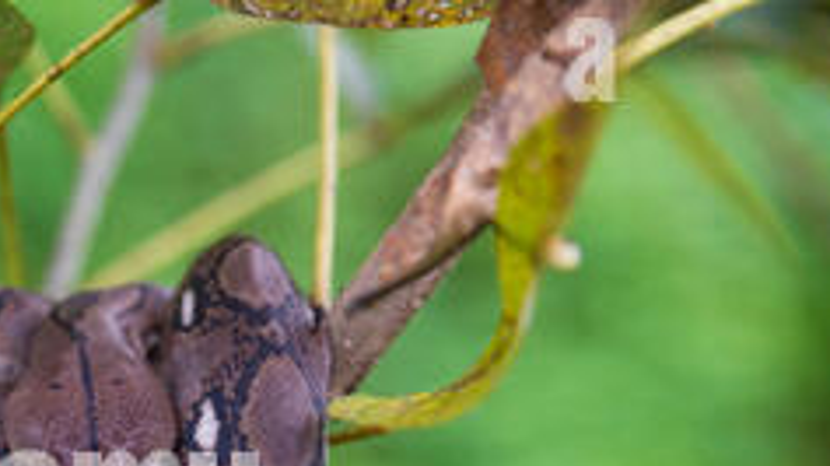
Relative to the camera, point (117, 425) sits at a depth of 672 millimeters.
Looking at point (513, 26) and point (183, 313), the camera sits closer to point (513, 26).
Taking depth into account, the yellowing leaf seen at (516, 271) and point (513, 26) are 83 millimeters apart.
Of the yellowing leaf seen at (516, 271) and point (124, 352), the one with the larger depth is point (124, 352).
